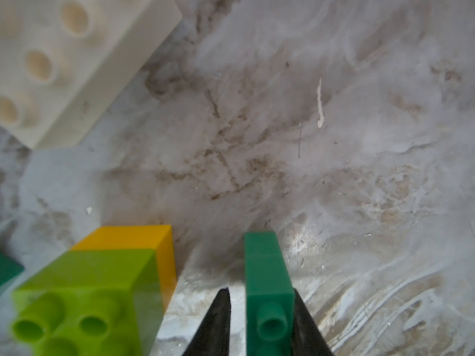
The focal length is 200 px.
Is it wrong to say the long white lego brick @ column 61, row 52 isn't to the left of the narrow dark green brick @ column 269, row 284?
yes
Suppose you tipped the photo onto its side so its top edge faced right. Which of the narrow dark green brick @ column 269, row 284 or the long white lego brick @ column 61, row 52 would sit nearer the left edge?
the narrow dark green brick
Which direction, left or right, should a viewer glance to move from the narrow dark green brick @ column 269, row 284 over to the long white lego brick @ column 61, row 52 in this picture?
left
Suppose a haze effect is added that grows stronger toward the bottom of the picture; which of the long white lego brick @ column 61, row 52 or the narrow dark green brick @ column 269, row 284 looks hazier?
the narrow dark green brick
